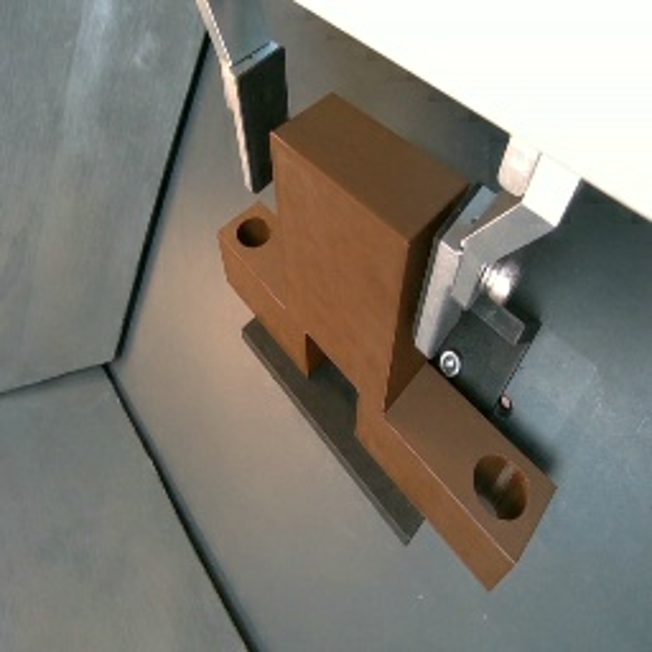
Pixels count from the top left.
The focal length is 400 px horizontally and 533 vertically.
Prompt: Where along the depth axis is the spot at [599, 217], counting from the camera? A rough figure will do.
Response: Around 16 cm

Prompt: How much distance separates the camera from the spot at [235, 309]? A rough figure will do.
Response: Around 28 cm

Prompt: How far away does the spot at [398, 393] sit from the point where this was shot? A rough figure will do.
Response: Around 16 cm

